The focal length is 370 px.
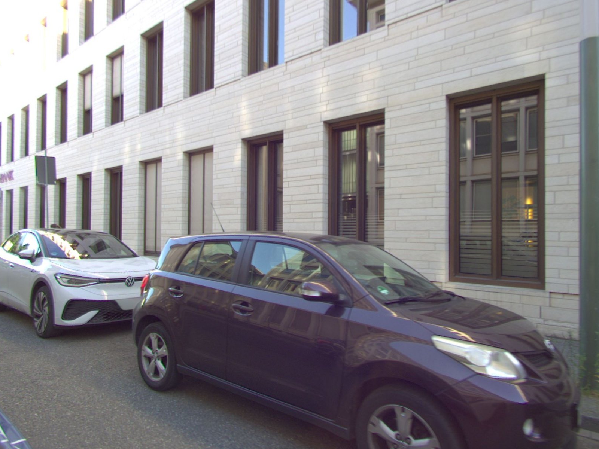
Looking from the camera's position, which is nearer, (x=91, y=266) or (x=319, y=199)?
(x=91, y=266)

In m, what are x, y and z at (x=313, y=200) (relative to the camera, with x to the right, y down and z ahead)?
(0.28, -0.48, 7.71)

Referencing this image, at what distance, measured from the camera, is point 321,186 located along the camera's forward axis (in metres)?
7.60

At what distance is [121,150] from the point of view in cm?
1262

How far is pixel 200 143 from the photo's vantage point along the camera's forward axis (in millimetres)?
9963

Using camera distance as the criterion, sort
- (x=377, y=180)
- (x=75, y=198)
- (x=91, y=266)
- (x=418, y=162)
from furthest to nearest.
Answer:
(x=75, y=198), (x=377, y=180), (x=418, y=162), (x=91, y=266)

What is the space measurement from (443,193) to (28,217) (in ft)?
65.5

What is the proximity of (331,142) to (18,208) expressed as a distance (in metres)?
19.3

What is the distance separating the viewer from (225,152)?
937 cm

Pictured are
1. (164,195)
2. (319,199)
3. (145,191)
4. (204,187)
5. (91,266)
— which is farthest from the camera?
(145,191)

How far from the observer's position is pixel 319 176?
7633 mm

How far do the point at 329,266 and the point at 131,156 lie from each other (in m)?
10.4

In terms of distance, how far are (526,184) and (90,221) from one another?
49.7 feet

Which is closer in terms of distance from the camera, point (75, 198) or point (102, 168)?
point (102, 168)

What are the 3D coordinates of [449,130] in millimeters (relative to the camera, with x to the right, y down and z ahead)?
(2441, -1495, 6194)

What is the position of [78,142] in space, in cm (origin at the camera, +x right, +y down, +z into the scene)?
(-891, -321, 1470)

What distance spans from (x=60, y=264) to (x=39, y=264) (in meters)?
0.47

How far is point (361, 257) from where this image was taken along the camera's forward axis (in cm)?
281

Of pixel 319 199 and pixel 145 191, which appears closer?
pixel 319 199

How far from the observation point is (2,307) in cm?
676

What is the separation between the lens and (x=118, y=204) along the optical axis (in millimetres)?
13708

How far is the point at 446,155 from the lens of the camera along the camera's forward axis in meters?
6.15

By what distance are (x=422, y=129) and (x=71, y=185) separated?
1443cm
